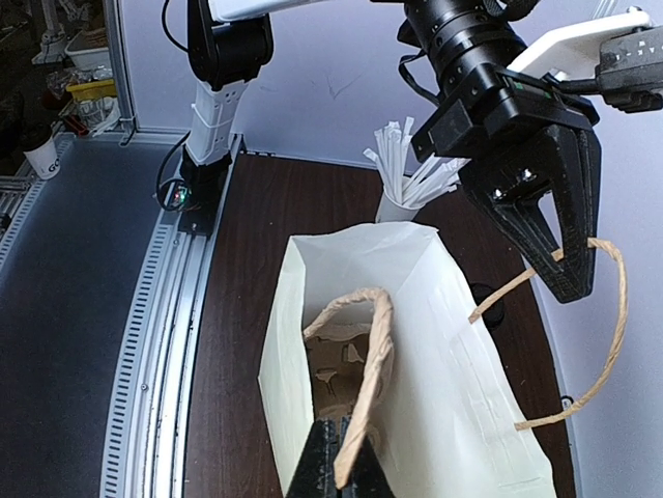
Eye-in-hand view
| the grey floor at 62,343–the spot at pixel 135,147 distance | 493 millimeters |
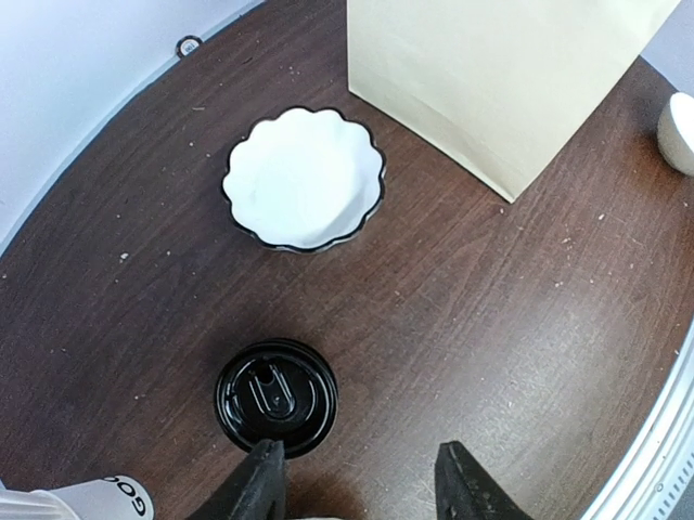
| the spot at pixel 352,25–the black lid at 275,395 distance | 314 millimeters |
